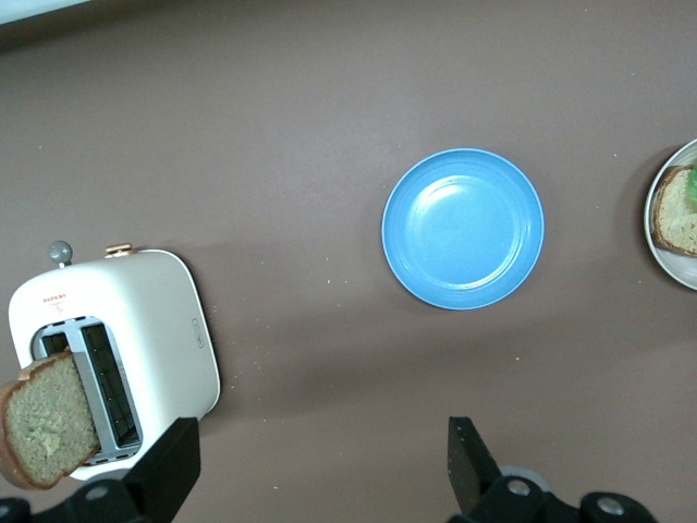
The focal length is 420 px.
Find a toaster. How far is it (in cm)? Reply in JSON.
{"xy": [126, 313], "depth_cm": 40.9}
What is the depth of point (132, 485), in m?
0.113
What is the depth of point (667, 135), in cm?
51.9
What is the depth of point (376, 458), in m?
0.580
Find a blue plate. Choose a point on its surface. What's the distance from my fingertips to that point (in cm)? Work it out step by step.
Where the fingertips would meet: at (325, 425), depth ≈ 16.4 cm
Blue plate: at (463, 220), depth ≈ 53.1 cm
Forward = object depth - fingertip depth = 53.1 - 16.4 = 36.7 cm
Right of the fingertips ≈ 15.1 cm
Down from the fingertips ≈ -12.0 cm
Straight-line distance = √(forward² + right² + down²) = √(36.7² + 15.1² + (-12.0)²) = 41.5 cm
